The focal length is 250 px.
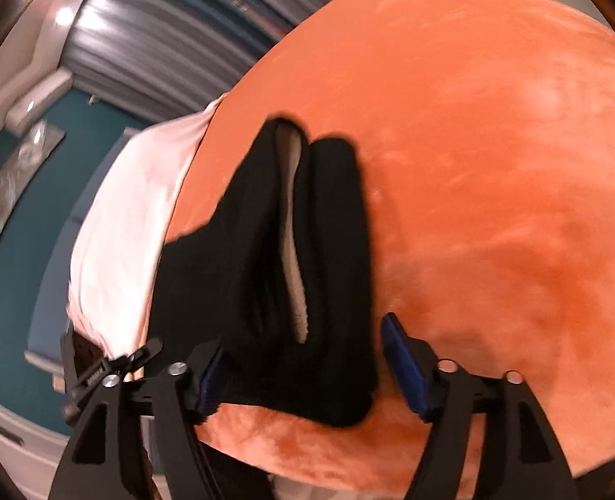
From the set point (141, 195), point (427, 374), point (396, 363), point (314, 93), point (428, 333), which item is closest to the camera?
point (427, 374)

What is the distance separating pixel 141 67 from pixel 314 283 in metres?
2.630

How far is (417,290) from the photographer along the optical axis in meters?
0.132

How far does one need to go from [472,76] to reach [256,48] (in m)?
2.082

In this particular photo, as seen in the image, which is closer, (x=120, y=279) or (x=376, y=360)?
(x=376, y=360)

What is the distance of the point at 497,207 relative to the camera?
0.359ft

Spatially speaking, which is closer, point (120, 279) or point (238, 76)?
point (120, 279)

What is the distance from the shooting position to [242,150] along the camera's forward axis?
528 mm

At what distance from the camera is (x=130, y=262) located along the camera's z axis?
2.513 ft

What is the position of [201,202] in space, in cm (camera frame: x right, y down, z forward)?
(-27.9, -12.5, 61.3)

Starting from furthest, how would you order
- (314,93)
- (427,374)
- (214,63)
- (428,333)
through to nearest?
(214,63)
(314,93)
(428,333)
(427,374)

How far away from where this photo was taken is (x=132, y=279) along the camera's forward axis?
0.743 meters

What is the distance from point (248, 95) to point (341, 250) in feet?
2.991

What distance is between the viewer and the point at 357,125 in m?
0.241

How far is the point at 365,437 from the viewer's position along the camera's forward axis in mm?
112

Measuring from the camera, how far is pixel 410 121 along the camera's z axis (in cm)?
18.6

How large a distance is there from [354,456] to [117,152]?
2466 mm

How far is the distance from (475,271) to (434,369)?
6.6cm

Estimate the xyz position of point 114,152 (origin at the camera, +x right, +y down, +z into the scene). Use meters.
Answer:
(-1.701, -0.856, 1.588)

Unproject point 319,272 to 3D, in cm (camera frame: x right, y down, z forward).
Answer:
(0.7, 1.4, 15.5)

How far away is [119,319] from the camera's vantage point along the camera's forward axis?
0.678m

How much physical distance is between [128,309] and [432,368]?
3.005ft

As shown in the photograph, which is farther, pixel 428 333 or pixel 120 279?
pixel 120 279
